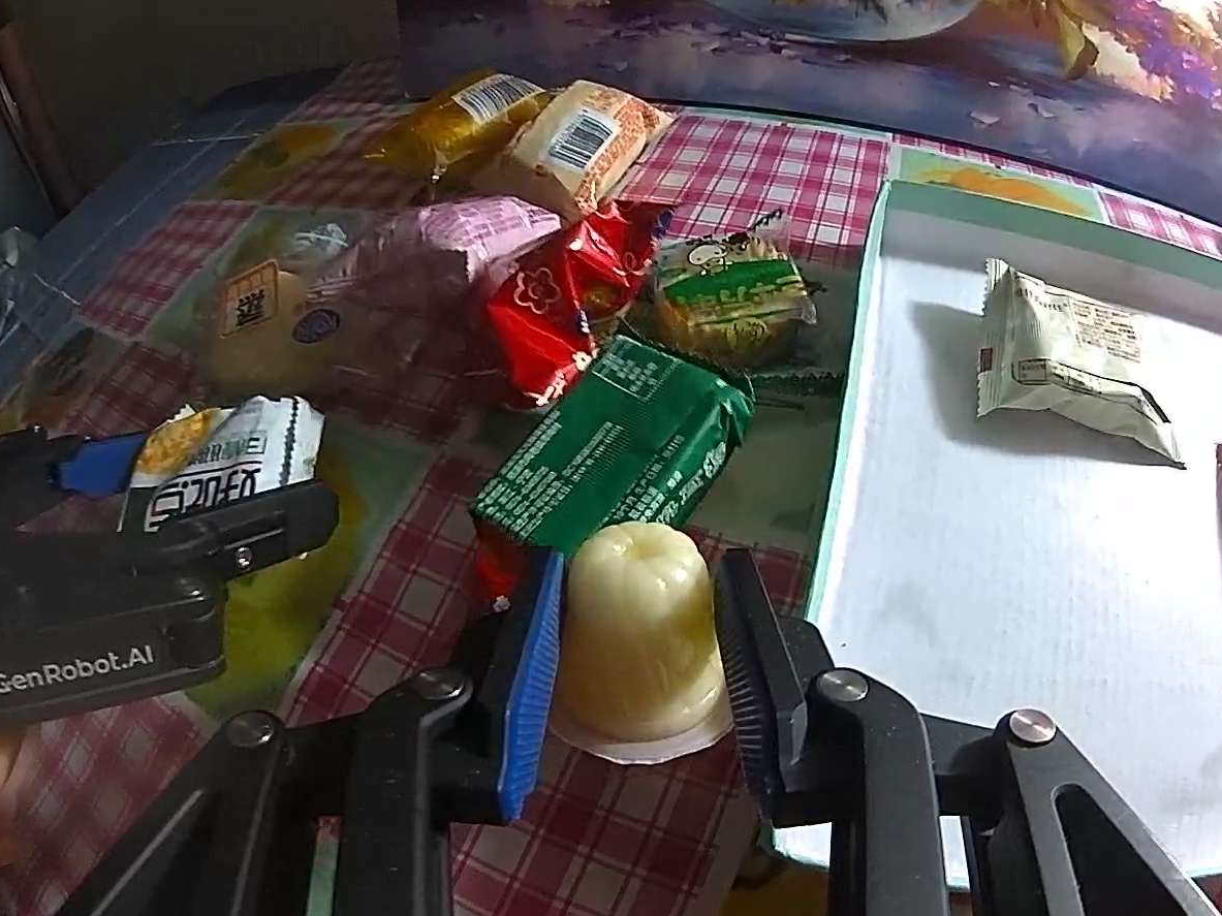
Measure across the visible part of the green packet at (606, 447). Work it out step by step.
Real span ≈ 4.7 cm
Edge pixels: (554, 404), (689, 516)
Span in the image = sqrt((689 - 554)^2 + (516 - 404)^2) = 175 px
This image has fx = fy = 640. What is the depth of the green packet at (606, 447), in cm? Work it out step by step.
Distance from the camera = focal length * real span / span in the image = 640 * 4.7 / 175 = 17.2 cm
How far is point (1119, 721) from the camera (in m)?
0.114
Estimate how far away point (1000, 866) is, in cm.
4.9
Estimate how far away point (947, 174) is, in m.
0.286
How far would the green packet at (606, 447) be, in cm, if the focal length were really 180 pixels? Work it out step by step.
Distance from the camera = focal length * real span / span in the image = 180 * 4.7 / 175 = 4.8 cm
